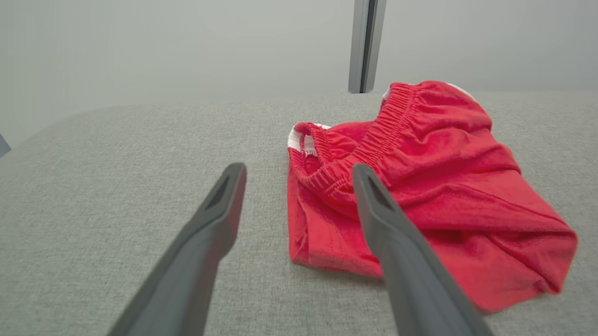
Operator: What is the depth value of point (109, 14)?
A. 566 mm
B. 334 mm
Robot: A
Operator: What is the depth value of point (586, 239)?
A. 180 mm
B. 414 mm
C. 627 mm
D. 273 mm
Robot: A
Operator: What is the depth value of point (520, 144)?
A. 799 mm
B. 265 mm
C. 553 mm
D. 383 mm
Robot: B
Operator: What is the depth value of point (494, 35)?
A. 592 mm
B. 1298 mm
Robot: A
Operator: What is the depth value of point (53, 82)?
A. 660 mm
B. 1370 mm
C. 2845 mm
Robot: A
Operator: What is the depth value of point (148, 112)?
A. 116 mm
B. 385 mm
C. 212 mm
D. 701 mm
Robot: B
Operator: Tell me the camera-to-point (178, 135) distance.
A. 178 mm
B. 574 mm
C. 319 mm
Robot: C
